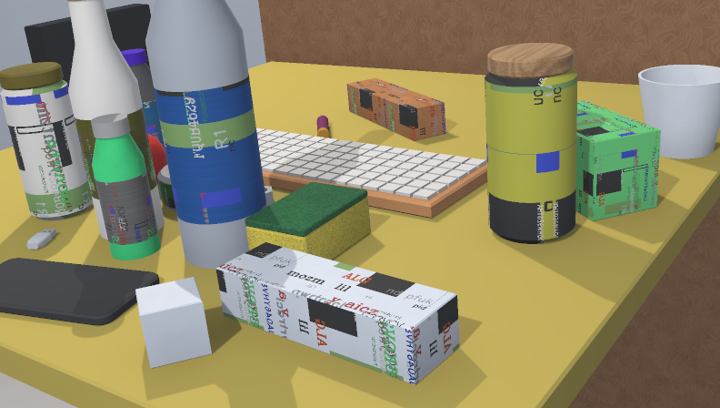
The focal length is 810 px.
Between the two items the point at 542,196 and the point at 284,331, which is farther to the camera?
the point at 542,196

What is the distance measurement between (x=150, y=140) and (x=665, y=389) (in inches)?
34.06

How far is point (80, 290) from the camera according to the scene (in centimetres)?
64.0

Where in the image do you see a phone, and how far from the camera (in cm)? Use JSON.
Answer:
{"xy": [61, 290], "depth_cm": 64.2}

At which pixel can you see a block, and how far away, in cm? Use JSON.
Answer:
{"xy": [173, 321], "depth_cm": 53.2}

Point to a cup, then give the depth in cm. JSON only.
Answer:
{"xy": [685, 107], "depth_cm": 79.3}

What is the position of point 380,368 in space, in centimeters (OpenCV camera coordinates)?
(1.3, 10.3, 50.8)

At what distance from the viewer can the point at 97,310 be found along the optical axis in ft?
1.99

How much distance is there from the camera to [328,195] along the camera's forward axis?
27.40 inches

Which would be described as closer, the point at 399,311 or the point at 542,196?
the point at 399,311

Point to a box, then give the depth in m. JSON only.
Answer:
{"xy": [342, 310], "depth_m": 0.512}

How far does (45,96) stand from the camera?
76.7 centimetres

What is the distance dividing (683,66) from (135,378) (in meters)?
0.64

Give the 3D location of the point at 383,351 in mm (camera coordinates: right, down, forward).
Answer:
(14, 91, 501)

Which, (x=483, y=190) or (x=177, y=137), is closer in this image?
(x=177, y=137)

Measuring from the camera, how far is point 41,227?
79.9cm

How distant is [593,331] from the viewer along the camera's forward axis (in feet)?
1.75

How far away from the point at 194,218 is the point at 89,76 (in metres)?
0.16

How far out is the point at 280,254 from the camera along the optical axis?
59.4cm

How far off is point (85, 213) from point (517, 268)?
1.465ft

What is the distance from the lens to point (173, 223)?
30.62 inches
